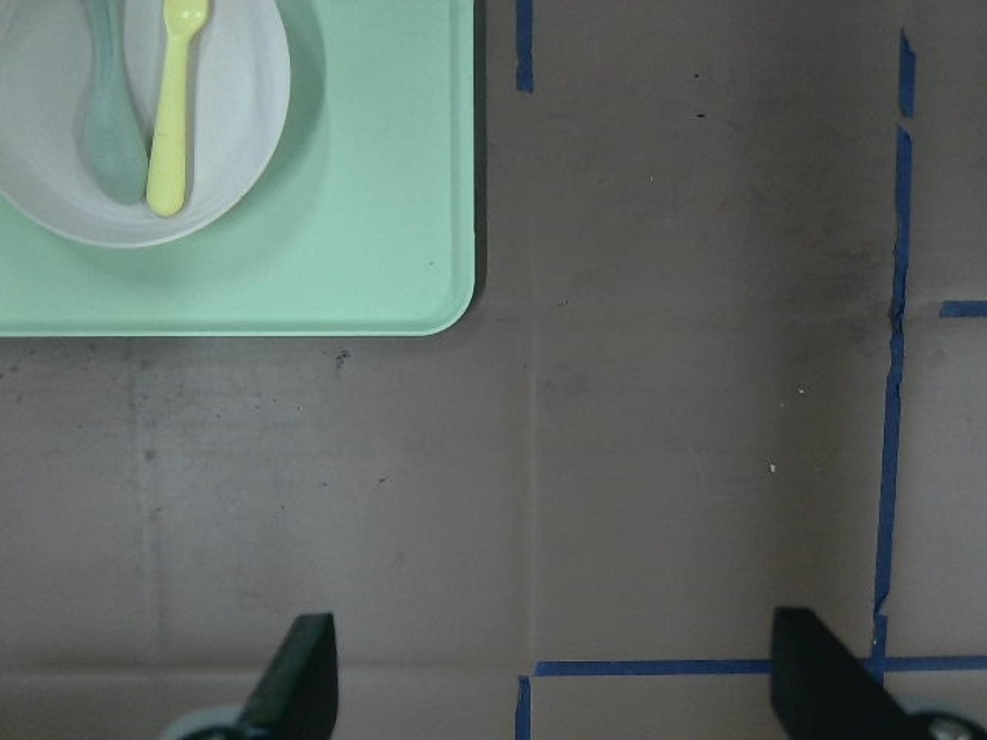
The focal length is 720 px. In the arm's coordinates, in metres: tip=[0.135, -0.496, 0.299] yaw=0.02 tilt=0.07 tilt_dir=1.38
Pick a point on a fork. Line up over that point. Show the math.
Fork: at (170, 150)
Spot straight below the gripper: (513, 448)
Offset right in the picture ≈ -0.198 m
Offset up in the picture ≈ 0.186 m
Picture right, in the arm's axes = (cos(yaw), sin(yaw)) = (cos(0.02), sin(0.02)) = (1.000, 0.020)
Picture up, in the arm's axes = (-sin(yaw), cos(yaw)) = (-0.020, 1.000)
Move = offset right × picture right + offset up × picture up = -0.198 × (1.000, 0.020) + 0.186 × (-0.020, 1.000) = (-0.202, 0.182) m
Goal = tip + move = (0.135, -0.496) + (-0.202, 0.182) = (-0.067, -0.314) m
Distance to move = √((-0.202)² + 0.182²) = 0.272 m
Already lined up (within 0.02 m)? 0.272 ≥ 0.02, so no
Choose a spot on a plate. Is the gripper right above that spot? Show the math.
Plate: at (241, 65)
Spot straight below the gripper: (513, 448)
Offset right in the picture ≈ -0.156 m
Offset up in the picture ≈ 0.236 m
Picture right, in the arm's axes = (cos(yaw), sin(yaw)) = (cos(0.02), sin(0.02)) = (1.000, 0.020)
Picture up, in the arm's axes = (-sin(yaw), cos(yaw)) = (-0.020, 1.000)
Move = offset right × picture right + offset up × picture up = -0.156 × (1.000, 0.020) + 0.236 × (-0.020, 1.000) = (-0.161, 0.233) m
Goal = tip + move = (0.135, -0.496) + (-0.161, 0.233) = (-0.026, -0.263) m
Distance to move = √((-0.161)² + 0.233²) = 0.283 m
Lined up (within 0.02 m)? 0.283 ≥ 0.02, so no
